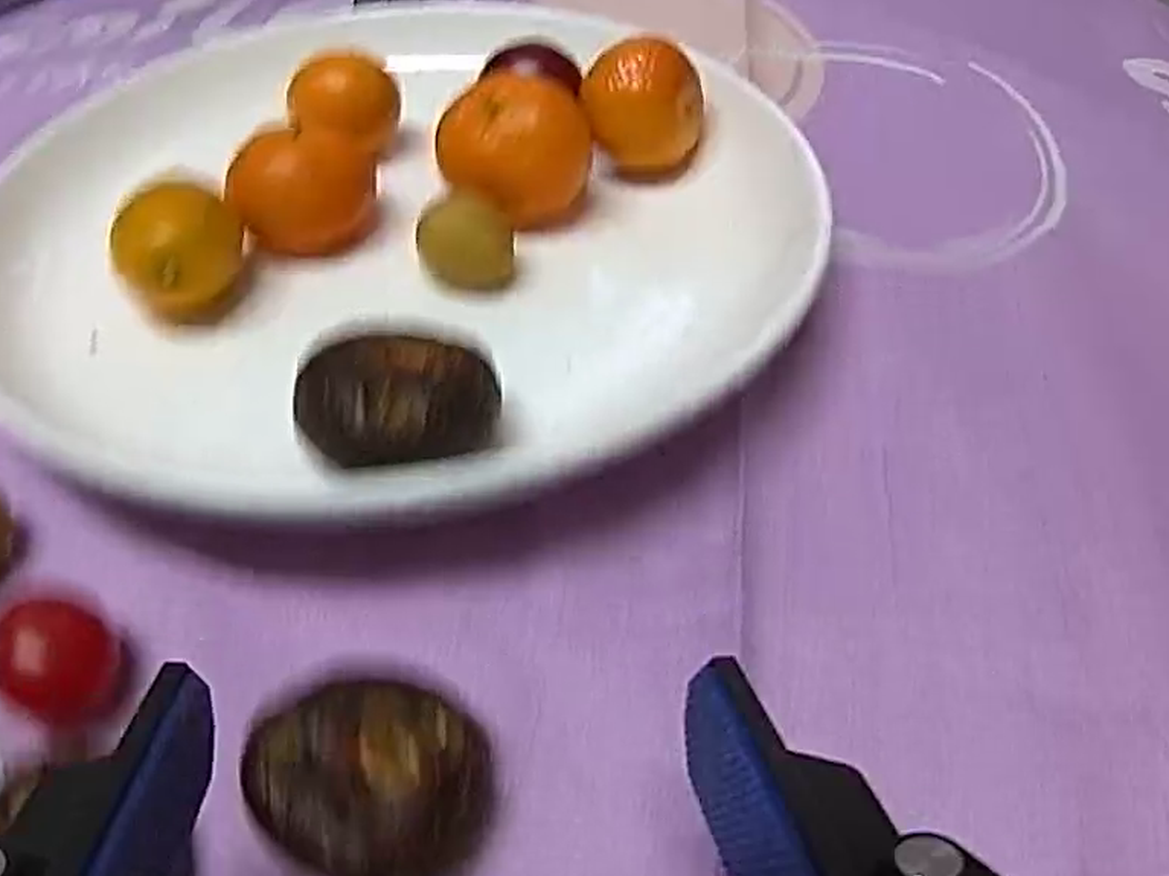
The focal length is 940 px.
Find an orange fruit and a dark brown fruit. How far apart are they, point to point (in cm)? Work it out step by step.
Orange fruit: pixel (514, 143), depth ≈ 25.2 cm
Dark brown fruit: pixel (371, 782), depth ≈ 14.7 cm
Offset in the image plane ≈ 14.2 cm
Depth offset = 25.2 - 14.7 = 10.5 cm
Distance = sqrt(offset in the image plane^2 + depth offset^2) = sqrt(14.2^2 + 10.5^2) = 17.7 cm
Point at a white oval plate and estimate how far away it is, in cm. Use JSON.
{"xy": [650, 308], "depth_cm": 24.6}
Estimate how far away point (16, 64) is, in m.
0.423
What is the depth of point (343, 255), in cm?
27.4
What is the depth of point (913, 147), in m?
0.288
